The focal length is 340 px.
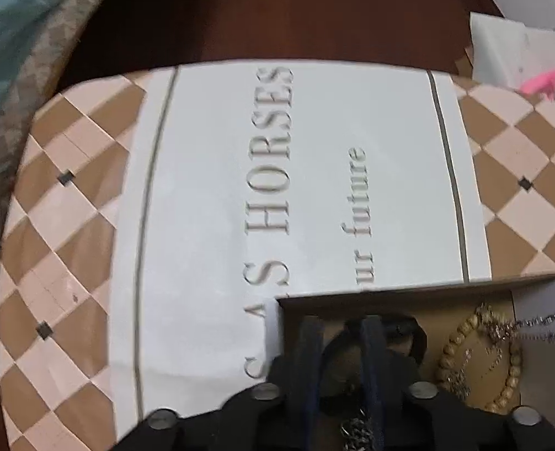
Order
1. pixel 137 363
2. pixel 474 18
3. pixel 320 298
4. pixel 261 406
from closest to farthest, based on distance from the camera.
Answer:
pixel 261 406 → pixel 320 298 → pixel 137 363 → pixel 474 18

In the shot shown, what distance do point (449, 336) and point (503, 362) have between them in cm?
5.2

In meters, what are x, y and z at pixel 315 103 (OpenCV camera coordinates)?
(0.028, -0.096, 0.254)

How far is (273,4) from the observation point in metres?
0.919

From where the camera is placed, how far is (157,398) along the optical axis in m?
0.192

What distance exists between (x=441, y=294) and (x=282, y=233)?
4.23 inches

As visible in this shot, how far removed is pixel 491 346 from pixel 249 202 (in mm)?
199

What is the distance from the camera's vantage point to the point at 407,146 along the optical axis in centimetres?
24.2

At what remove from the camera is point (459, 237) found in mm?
219

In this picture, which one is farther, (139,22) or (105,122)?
(139,22)

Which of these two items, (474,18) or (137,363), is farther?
(474,18)

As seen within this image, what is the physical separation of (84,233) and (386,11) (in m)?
1.100

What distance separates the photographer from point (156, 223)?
0.227 metres

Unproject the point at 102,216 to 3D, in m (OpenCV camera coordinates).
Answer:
(-0.132, -0.008, 0.230)

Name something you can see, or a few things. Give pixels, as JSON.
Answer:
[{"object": "thin silver chain necklace", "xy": [538, 323]}]

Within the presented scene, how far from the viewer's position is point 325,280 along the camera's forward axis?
0.700 ft

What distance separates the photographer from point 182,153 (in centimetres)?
24.3

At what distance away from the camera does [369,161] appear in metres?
0.238
